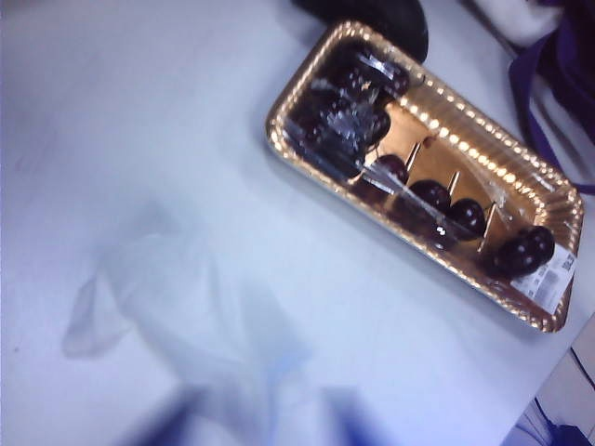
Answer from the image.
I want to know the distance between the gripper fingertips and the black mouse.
Approximately 0.292 m
